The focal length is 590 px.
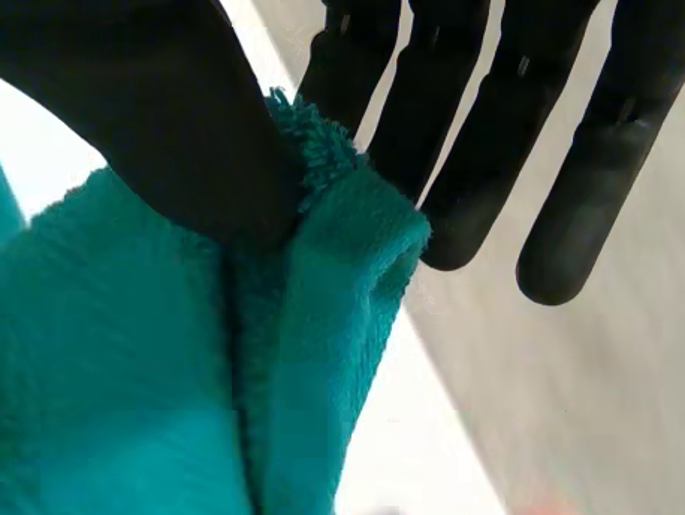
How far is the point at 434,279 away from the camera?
2.234 feet

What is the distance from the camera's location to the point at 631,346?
62.3 centimetres

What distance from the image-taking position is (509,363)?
67.3cm

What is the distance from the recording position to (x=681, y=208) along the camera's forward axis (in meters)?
0.57

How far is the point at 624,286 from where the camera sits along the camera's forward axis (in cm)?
61.1

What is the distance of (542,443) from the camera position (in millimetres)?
681

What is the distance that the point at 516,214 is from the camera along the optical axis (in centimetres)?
63.9

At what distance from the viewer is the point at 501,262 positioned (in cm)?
64.9

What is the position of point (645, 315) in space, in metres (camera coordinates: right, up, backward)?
(0.324, -0.061, -0.611)

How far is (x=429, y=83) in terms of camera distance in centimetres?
13.5

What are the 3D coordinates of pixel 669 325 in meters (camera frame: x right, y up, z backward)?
(0.348, -0.072, -0.606)

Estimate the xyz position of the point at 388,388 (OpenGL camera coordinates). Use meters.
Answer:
(0.038, -0.107, -0.478)
